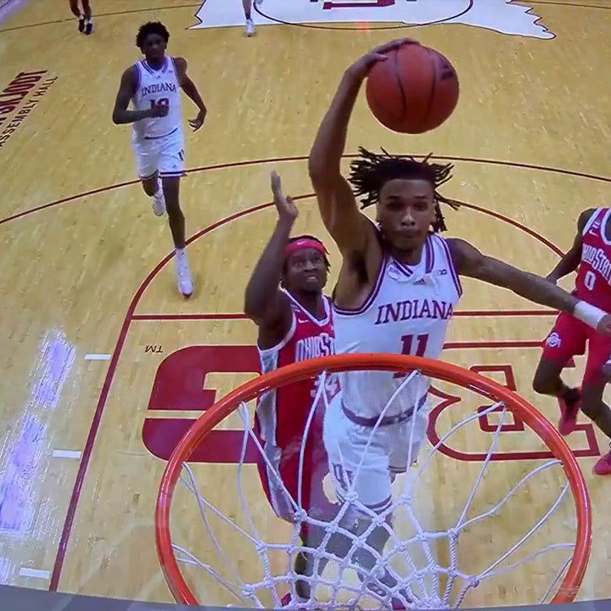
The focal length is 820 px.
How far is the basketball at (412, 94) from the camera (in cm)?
265.2
